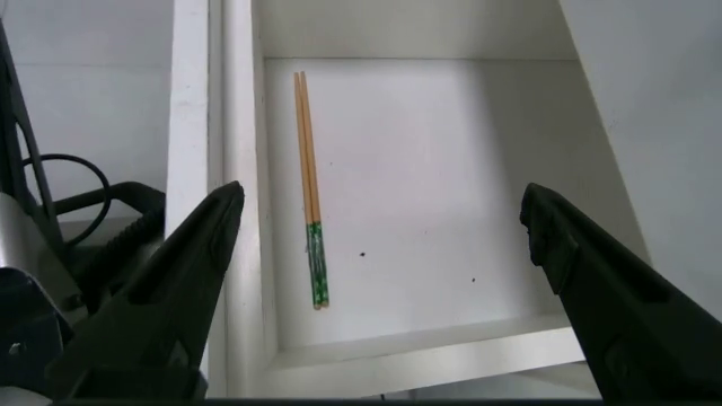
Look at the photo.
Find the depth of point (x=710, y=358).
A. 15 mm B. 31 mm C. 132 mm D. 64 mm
D. 64 mm

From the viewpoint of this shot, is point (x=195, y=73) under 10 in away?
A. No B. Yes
B. Yes

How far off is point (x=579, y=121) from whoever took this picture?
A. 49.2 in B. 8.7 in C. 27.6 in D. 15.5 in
D. 15.5 in

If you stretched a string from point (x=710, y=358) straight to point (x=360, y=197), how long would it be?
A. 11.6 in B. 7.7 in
A. 11.6 in

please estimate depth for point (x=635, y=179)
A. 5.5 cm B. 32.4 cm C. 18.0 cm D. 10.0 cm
C. 18.0 cm

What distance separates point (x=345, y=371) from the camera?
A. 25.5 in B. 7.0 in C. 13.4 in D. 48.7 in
B. 7.0 in

